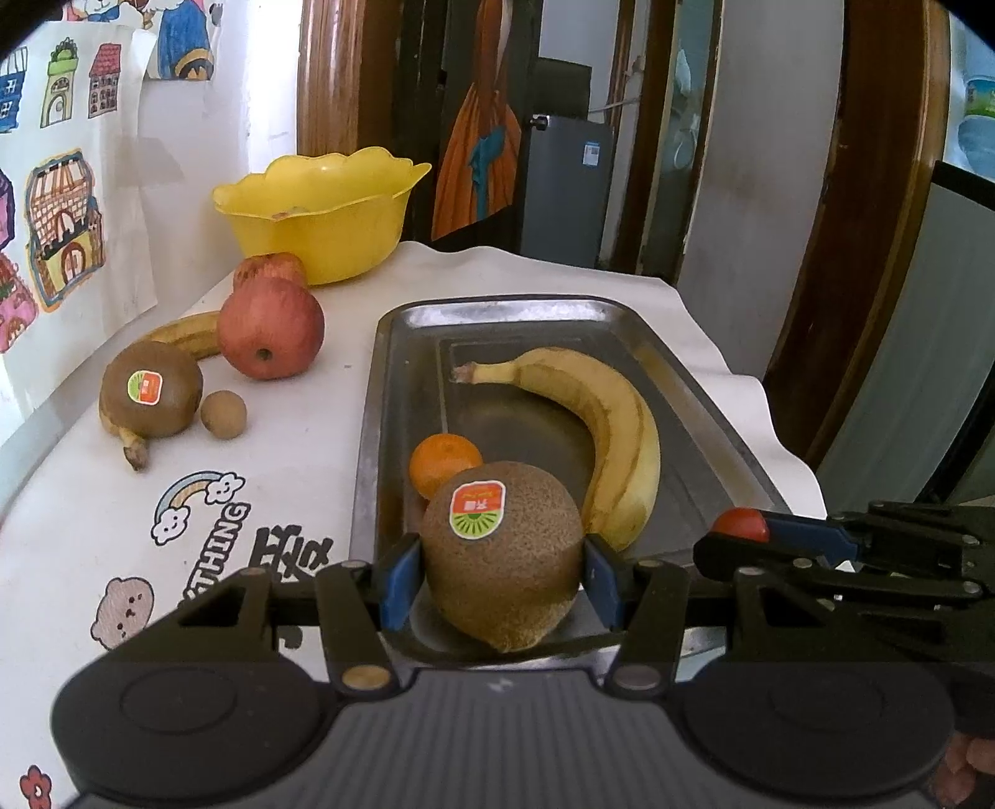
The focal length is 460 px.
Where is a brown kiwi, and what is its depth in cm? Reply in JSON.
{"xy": [505, 585], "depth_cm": 12.5}
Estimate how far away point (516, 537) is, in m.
0.13
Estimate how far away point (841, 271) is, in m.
0.66
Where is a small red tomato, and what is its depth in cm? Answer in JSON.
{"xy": [744, 523], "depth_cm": 15.9}
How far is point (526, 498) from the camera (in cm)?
13.9
